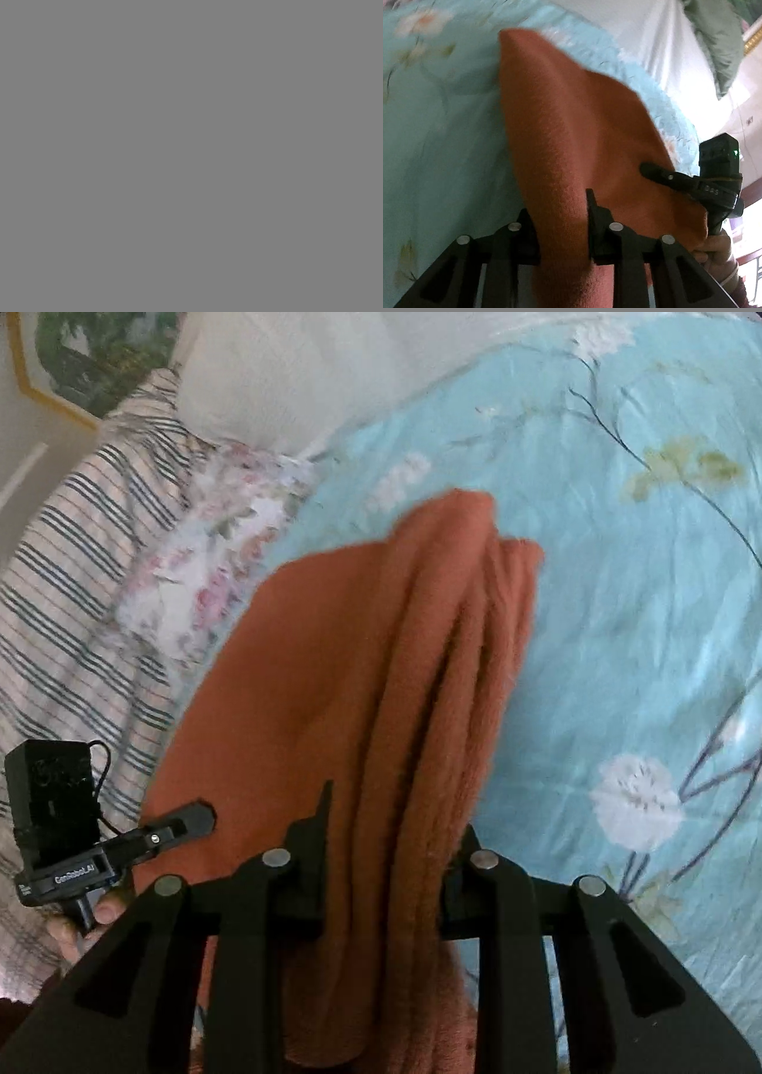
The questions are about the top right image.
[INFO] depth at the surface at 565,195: 8.6 centimeters.
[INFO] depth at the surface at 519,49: 13.3 centimeters.
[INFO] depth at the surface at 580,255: 7.3 centimeters.
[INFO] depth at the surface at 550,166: 9.0 centimeters.
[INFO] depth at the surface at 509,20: 21.6 centimeters.
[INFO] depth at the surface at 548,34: 26.1 centimeters.
